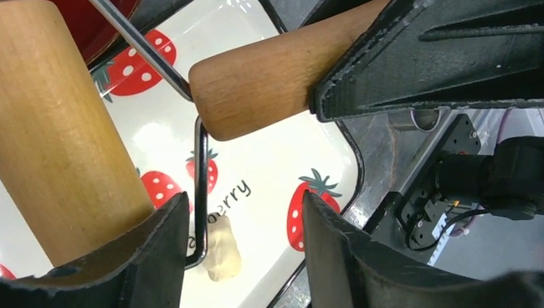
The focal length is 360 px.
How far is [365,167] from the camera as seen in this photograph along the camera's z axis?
1.413 ft

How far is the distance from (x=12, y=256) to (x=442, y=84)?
28.1cm

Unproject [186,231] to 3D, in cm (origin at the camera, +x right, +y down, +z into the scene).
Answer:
(-3.0, 2.7, 12.6)

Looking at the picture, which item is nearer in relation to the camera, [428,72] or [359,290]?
[359,290]

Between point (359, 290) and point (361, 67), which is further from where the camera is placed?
point (361, 67)

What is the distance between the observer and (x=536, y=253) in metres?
0.692

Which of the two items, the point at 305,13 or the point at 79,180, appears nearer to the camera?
the point at 79,180

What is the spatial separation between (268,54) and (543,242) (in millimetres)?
813

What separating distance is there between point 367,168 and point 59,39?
1.262 ft

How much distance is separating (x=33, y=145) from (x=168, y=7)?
22.5cm

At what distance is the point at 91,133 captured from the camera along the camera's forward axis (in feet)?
0.346

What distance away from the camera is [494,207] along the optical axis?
0.426m

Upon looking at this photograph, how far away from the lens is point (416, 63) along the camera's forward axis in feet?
0.356

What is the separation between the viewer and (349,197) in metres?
0.416

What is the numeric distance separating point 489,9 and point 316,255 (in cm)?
8.5

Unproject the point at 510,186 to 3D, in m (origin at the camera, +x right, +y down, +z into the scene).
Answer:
(0.256, 0.035, 0.402)

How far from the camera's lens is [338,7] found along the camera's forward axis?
0.128m

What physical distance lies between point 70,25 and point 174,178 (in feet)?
0.463

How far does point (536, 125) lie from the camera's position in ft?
2.119

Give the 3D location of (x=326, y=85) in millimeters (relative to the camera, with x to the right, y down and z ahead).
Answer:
(16, -20, 109)

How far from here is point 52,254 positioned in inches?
4.19

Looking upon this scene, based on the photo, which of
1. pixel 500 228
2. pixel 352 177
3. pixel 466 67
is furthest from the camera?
pixel 500 228

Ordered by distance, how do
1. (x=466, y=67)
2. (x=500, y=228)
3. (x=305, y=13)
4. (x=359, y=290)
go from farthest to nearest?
1. (x=500, y=228)
2. (x=305, y=13)
3. (x=466, y=67)
4. (x=359, y=290)
